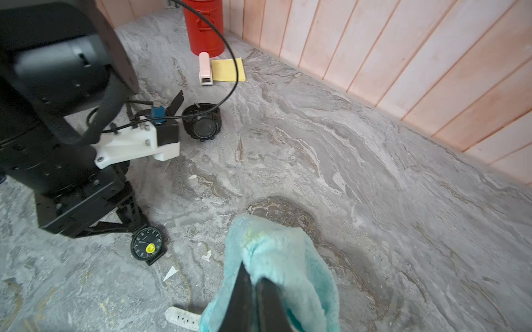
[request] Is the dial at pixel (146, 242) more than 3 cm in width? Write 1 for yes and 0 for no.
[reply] 1
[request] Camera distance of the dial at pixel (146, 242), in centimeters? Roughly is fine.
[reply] 25
